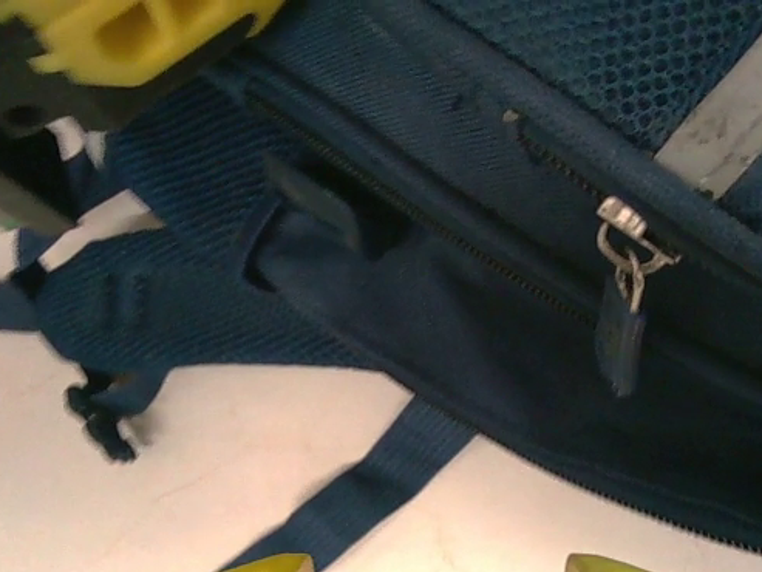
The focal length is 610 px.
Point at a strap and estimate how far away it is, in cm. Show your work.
Position in the image: (422, 439)
Edges: (332, 483), (372, 528)
Size in the image = √((372 - 332)² + (528 - 483)²) = 60 px
Real size ≈ 2.3 cm
Distance = focal length · real size / size in the image = 610 · 2.3 / 60 = 23.4 cm
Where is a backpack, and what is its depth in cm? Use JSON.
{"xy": [697, 194], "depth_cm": 8.5}
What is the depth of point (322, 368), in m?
0.240
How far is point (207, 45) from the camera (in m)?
0.110
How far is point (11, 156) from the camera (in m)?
0.113
